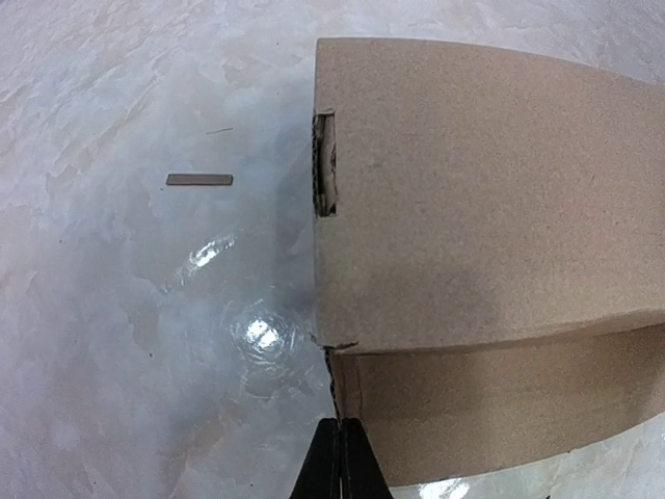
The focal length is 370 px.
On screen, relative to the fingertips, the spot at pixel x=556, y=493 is lower.
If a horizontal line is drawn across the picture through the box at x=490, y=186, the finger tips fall below it.
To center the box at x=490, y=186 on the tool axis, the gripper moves 3.7 cm right and 6.4 cm up.
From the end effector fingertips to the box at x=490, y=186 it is 7.7 cm.
